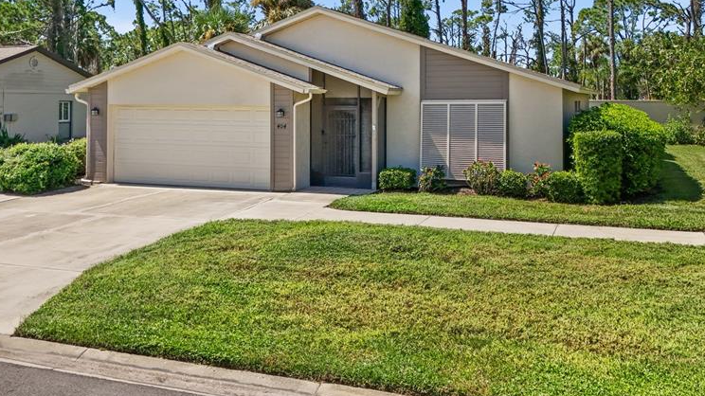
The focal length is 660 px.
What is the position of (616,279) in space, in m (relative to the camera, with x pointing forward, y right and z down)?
(7.40, 2.90, 0.89)

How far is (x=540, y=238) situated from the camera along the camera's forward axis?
9443 mm

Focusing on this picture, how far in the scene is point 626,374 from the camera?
16.8ft

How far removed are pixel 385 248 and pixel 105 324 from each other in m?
3.68

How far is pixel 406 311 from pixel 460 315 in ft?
1.66

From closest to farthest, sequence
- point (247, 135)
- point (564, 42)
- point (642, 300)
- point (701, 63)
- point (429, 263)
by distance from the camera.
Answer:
point (642, 300) → point (429, 263) → point (247, 135) → point (701, 63) → point (564, 42)

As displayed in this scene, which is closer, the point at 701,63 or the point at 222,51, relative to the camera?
the point at 222,51

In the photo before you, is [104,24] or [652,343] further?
[104,24]

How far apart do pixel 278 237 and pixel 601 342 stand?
4.82 metres

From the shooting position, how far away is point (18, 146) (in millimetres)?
15545

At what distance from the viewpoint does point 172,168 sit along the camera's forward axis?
15.9m

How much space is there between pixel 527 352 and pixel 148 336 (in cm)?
330

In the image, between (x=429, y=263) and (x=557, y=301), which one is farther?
(x=429, y=263)

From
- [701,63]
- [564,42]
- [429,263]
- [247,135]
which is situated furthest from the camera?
[564,42]

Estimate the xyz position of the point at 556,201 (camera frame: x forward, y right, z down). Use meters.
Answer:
(12.85, 3.93, 0.06)

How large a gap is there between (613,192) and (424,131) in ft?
14.7

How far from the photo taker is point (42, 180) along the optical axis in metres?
14.6

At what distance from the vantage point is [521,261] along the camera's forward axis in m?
8.04

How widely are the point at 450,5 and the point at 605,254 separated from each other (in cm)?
4105

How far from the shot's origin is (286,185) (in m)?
14.8

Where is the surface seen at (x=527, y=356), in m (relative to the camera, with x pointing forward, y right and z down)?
(5.45, 1.41, 1.28)

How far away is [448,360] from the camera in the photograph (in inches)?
212

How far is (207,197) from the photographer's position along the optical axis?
13966 mm
